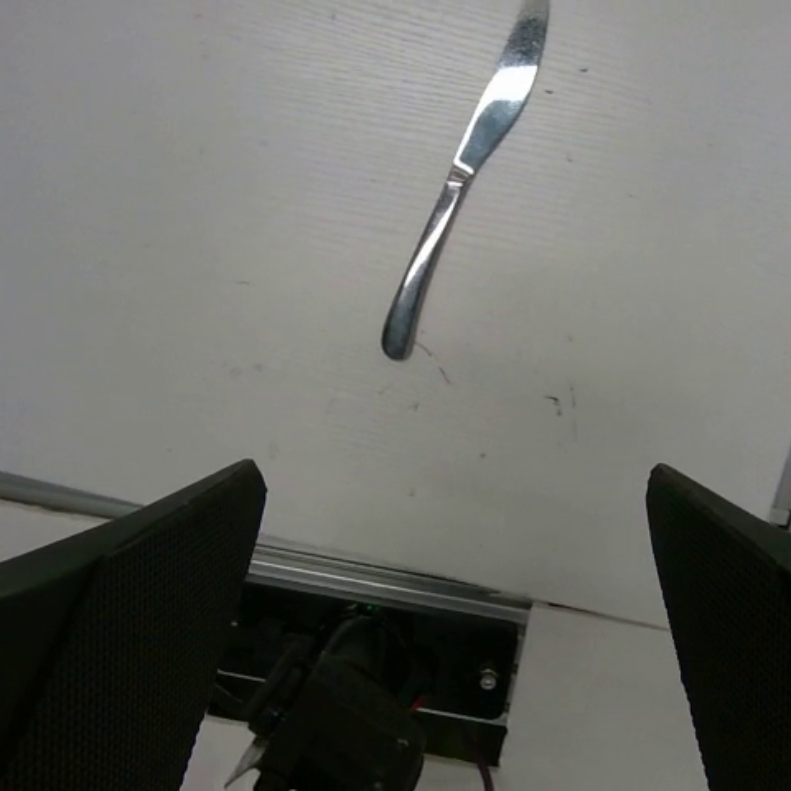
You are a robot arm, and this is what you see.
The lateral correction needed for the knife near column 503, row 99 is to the right.
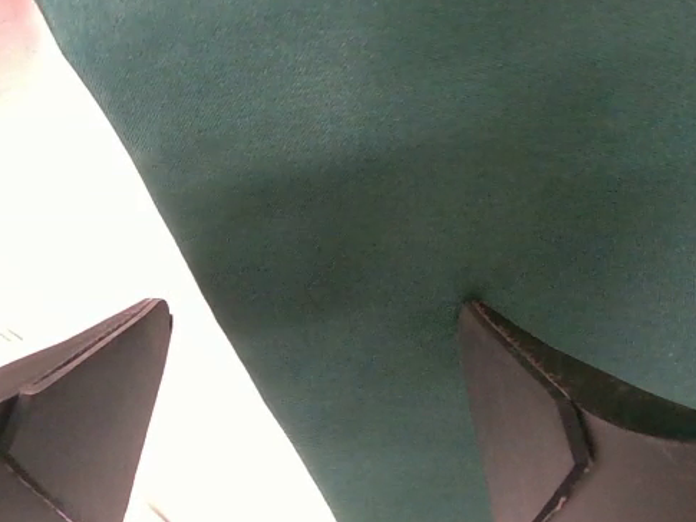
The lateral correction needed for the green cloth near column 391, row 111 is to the right.
